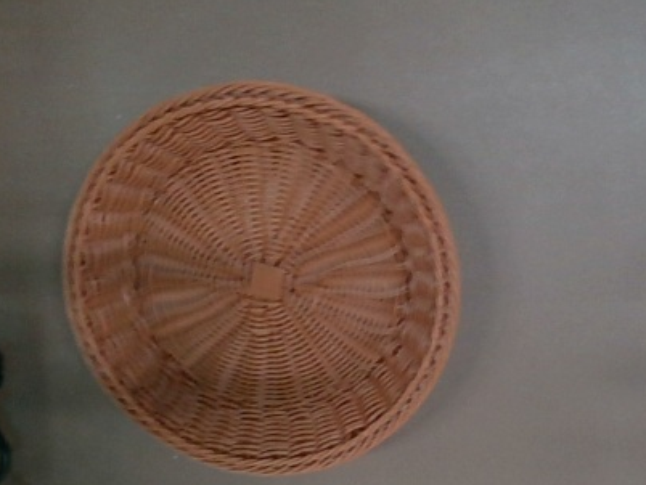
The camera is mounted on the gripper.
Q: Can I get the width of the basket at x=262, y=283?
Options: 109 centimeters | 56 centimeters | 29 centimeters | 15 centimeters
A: 29 centimeters
